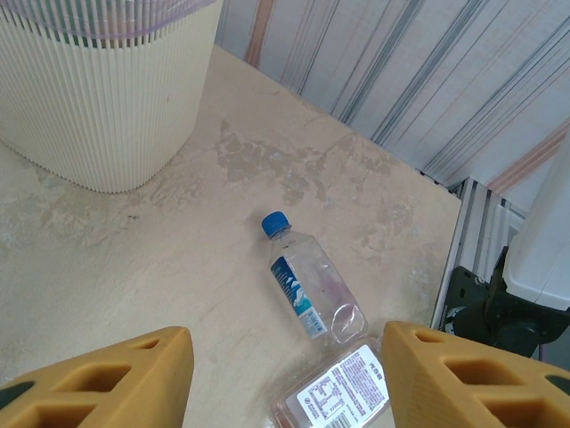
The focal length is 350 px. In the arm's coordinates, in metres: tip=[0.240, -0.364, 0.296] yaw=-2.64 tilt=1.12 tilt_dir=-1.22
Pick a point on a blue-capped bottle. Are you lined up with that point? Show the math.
Blue-capped bottle: at (307, 289)
Going straight down, the gripper lands at: (191, 426)
Error right in the picture: about 0.096 m
Error up in the picture: about 0.122 m
Picture right, in the arm's axes = (cos(yaw), sin(yaw)) = (cos(-2.64), sin(-2.64)) = (-0.877, -0.481)
Picture up, in the arm's axes = (-sin(yaw), cos(yaw)) = (0.481, -0.877)
Move = error right * picture right + error up * picture up = 0.096 * (-0.877, -0.481) + 0.122 * (0.481, -0.877) = (-0.026, -0.153) m
New position = tip + move = (0.240, -0.364) + (-0.026, -0.153) = (0.214, -0.517) m
Length of the move = sqrt((-0.026)^2 + (-0.153)^2) = 0.155 m
Lined up (within 0.02 m)? 0.155 >= 0.02, so no
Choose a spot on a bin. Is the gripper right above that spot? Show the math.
Bin: at (108, 99)
Going straight down, the gripper lands at: (191, 426)
Error right in the picture: about -0.117 m
Error up in the picture: about 0.219 m
Picture right, in the arm's axes = (cos(yaw), sin(yaw)) = (cos(-2.64), sin(-2.64)) = (-0.877, -0.481)
Picture up, in the arm's axes = (-sin(yaw), cos(yaw)) = (0.481, -0.877)
Move = error right * picture right + error up * picture up = -0.117 * (-0.877, -0.481) + 0.219 * (0.481, -0.877) = (0.208, -0.136) m
New position = tip + move = (0.240, -0.364) + (0.208, -0.136) = (0.448, -0.500) m
Length of the move = sqrt(0.208^2 + (-0.136)^2) = 0.249 m
Lined up (within 0.02 m)? 0.249 >= 0.02, so no
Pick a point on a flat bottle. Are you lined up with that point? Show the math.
Flat bottle: at (343, 392)
Going straight down, the gripper lands at: (191, 426)
Error right in the picture: about 0.133 m
Error up in the picture: about 0.028 m
Picture right, in the arm's axes = (cos(yaw), sin(yaw)) = (cos(-2.64), sin(-2.64)) = (-0.877, -0.481)
Picture up, in the arm's axes = (-sin(yaw), cos(yaw)) = (0.481, -0.877)
Move = error right * picture right + error up * picture up = 0.133 * (-0.877, -0.481) + 0.028 * (0.481, -0.877) = (-0.103, -0.089) m
New position = tip + move = (0.240, -0.364) + (-0.103, -0.089) = (0.137, -0.453) m
Length of the move = sqrt((-0.103)^2 + (-0.089)^2) = 0.136 m
Lined up (within 0.02 m)? 0.136 >= 0.02, so no
